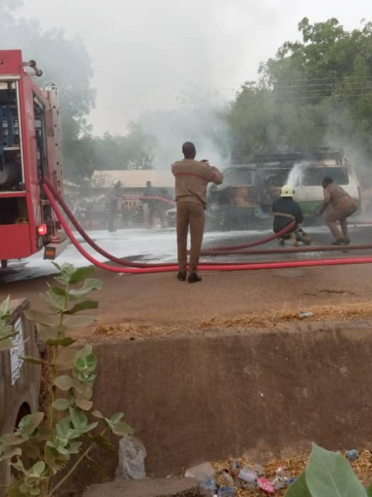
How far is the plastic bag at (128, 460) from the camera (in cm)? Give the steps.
Edges: (130, 436), (130, 480)
True size ~ 24.2 cm
Apparent size = 480 - 436 = 44 px
Focal length ~ 590 px
Depth = focal length * true size / apparent size = 590 * 24.2 / 44 = 324.5 cm
